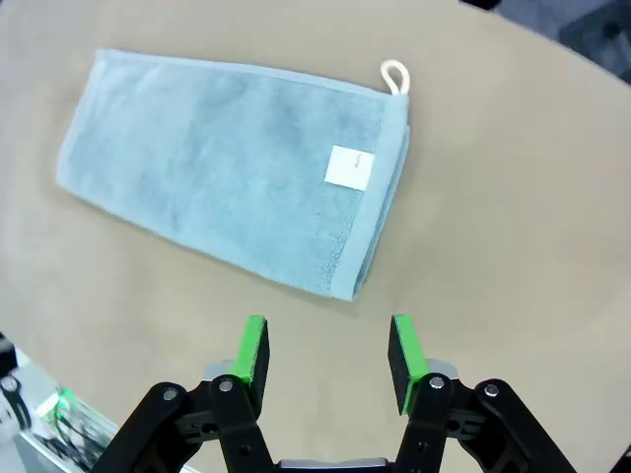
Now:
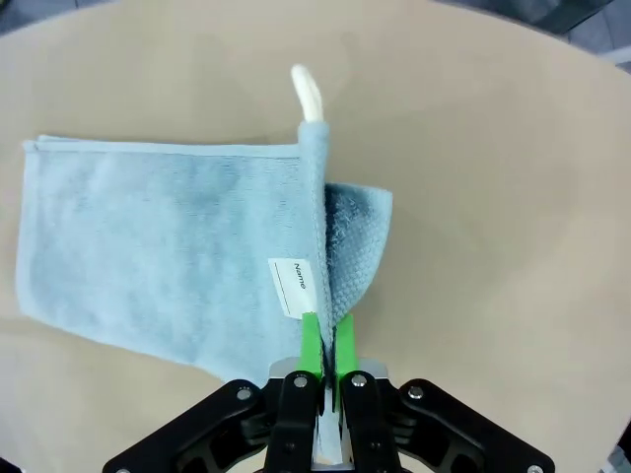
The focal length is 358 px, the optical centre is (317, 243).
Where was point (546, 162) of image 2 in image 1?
[563, 164]
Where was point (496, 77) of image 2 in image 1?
[529, 81]
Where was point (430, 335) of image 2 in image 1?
[427, 293]
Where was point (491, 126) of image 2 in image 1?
[516, 120]
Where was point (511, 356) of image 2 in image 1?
[499, 342]
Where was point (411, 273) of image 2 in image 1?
[421, 228]
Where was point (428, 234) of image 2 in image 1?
[443, 197]
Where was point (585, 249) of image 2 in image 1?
[589, 258]
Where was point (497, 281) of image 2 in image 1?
[499, 260]
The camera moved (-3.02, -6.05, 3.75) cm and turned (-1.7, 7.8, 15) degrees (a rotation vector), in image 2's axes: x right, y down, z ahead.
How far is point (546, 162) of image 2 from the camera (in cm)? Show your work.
In image 1: (563, 164)
Lens distortion: too large to triangulate
Estimated depth ~ 23.9 cm
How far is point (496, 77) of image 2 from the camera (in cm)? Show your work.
In image 1: (529, 81)
Lens distortion: too large to triangulate
Estimated depth ~ 22.5 cm
